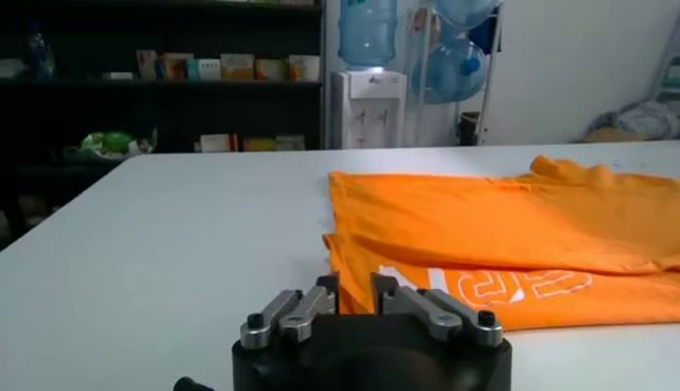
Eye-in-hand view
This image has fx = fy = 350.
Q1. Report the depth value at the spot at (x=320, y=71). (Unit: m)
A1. Somewhere near 1.574 m.

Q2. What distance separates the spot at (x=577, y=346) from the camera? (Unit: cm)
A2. That's 23.9 cm.

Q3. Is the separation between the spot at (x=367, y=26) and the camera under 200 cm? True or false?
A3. true

